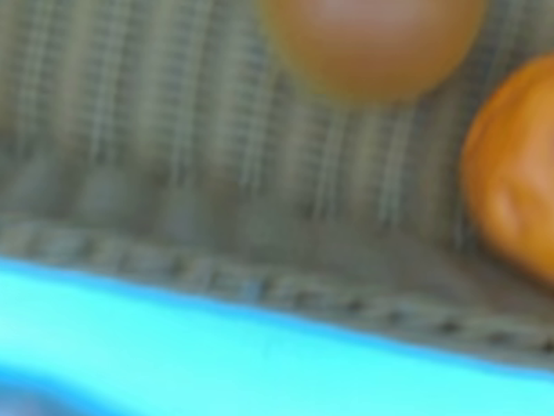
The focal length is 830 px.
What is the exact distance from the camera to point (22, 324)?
0.946 ft

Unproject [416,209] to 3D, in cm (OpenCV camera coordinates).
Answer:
(4.8, 0.1, 29.1)

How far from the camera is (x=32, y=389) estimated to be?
288 millimetres

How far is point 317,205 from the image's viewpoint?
0.289 m

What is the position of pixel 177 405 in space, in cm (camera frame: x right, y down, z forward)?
(-3.6, 7.1, 29.5)

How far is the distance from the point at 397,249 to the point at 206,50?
95 mm

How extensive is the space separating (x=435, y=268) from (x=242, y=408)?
89 mm

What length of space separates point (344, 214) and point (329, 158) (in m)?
0.020

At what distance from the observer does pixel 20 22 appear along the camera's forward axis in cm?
28.4

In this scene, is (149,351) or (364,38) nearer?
(364,38)

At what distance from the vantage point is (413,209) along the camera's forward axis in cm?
29.1

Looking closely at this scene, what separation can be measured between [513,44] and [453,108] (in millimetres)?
30

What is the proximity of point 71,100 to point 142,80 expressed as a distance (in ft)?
0.083

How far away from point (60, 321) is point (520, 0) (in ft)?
0.643

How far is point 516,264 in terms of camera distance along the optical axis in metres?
0.263

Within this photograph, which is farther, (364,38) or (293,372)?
(293,372)

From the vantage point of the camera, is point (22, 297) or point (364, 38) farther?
point (22, 297)

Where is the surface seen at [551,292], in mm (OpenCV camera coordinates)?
(84, 26, 260)

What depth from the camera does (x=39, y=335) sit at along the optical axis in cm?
28.9

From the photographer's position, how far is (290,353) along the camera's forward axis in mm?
302

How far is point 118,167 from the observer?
283 millimetres
